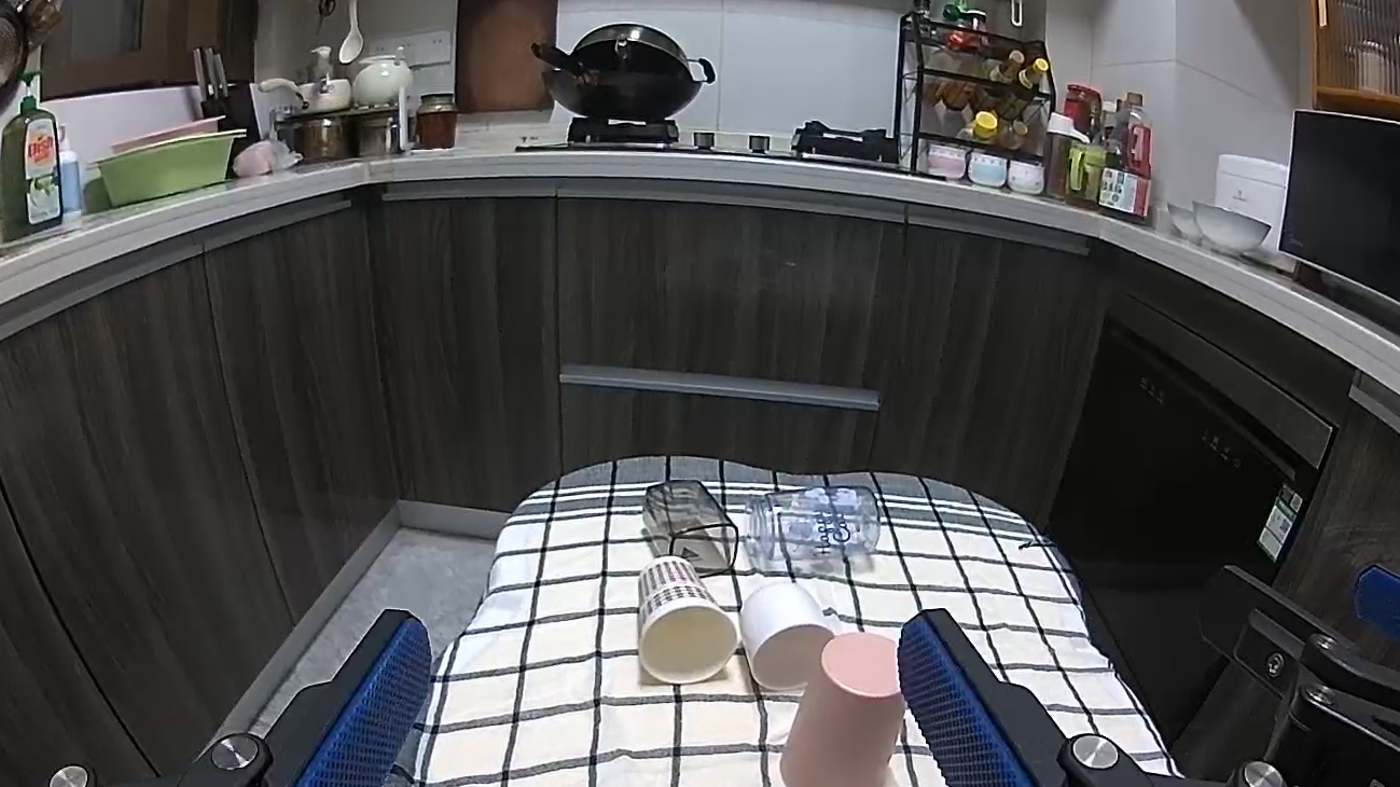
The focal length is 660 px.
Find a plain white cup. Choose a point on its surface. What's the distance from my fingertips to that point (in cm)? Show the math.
Where the fingertips would meet: pixel (664, 610), depth ≈ 13.1 cm
Plain white cup: pixel (781, 623), depth ≈ 46.2 cm
Ahead = object depth - fingertip depth = 46.2 - 13.1 = 33.1 cm
Right of the fingertips ≈ 8.5 cm
Down from the fingertips ≈ 9.9 cm
Straight-line distance = √(ahead² + right² + down²) = √(33.1² + 8.5² + 9.9²) = 35.6 cm
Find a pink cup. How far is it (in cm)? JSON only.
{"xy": [842, 741], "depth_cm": 35.6}
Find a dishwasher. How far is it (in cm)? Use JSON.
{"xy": [1195, 463], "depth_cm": 71.2}
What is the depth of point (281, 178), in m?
0.846
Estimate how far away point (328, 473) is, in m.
1.114
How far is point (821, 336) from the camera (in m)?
1.136
